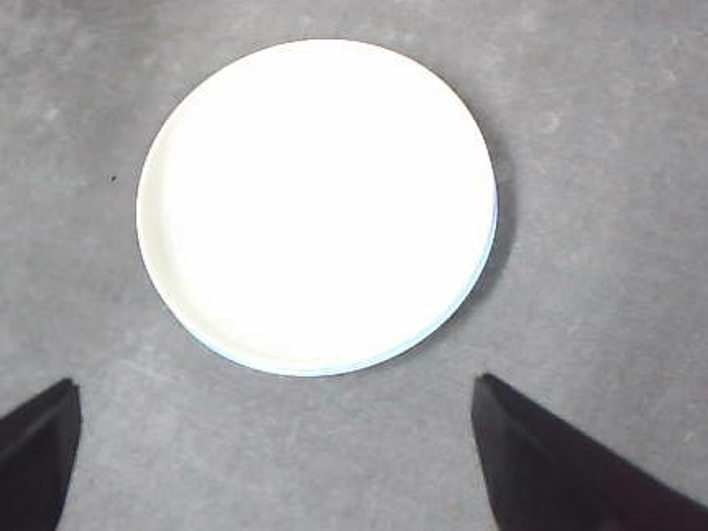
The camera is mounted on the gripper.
> Would the hand remain short of the white plate near 317,206 following a 400 millimetres forward move along its axis?
(1) No
(2) Yes
(1) No
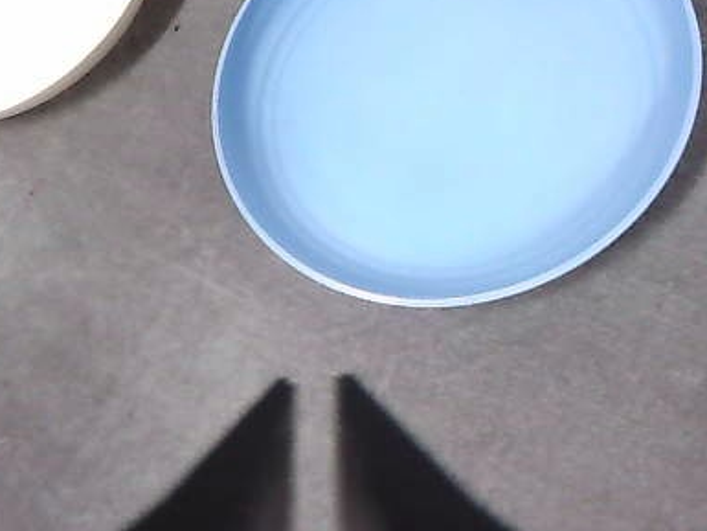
> Would the hand remain short of the blue plate near 461,89 following a 100 millimetres forward move along its axis?
(1) Yes
(2) No
(1) Yes
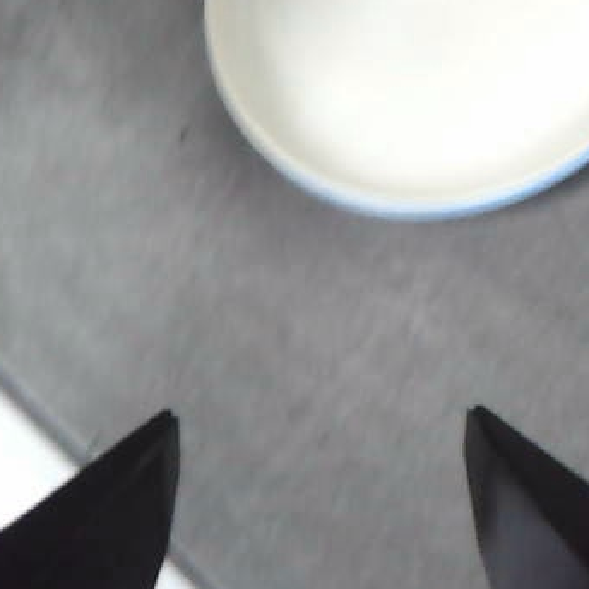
> Would the hand remain short of the white plate near 451,12 following a 400 millimetres forward move along its axis?
(1) No
(2) Yes
(1) No
